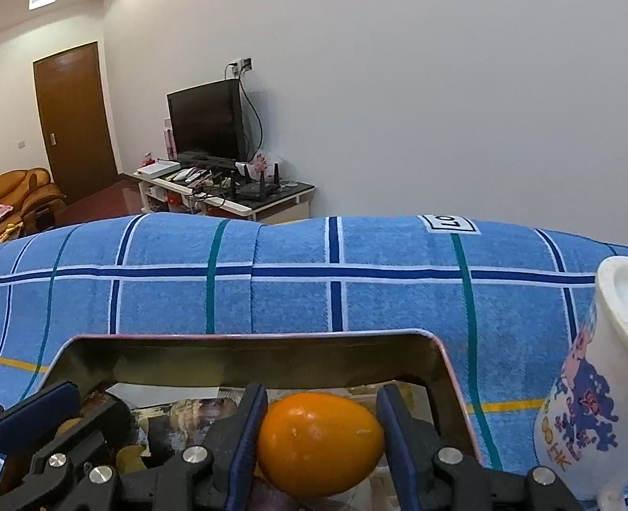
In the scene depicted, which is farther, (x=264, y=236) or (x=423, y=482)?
(x=264, y=236)

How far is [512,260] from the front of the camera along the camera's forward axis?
0.598 ft

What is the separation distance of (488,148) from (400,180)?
37.3 cm

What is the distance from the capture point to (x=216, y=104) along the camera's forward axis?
1551mm

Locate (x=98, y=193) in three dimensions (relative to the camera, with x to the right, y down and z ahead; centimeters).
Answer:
(-280.5, -92.6, 355.9)

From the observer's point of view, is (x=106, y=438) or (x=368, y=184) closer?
(x=106, y=438)

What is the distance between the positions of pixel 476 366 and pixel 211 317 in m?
0.159

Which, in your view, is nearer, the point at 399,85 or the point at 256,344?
the point at 256,344

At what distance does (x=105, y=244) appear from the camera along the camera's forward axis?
217 millimetres

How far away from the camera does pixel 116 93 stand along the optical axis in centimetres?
303.9

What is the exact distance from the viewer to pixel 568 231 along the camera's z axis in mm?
780

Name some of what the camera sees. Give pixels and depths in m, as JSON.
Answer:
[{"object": "orange", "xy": [319, 445], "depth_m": 0.082}, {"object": "tin", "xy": [444, 366], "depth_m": 0.125}]

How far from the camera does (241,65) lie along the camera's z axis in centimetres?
147.9

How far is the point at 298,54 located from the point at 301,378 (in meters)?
1.461

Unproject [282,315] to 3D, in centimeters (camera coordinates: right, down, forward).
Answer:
(-1.8, 3.4, 18.0)

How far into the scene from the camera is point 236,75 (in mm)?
1520

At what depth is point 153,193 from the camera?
211.6cm

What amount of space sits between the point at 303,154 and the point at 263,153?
29.0 cm
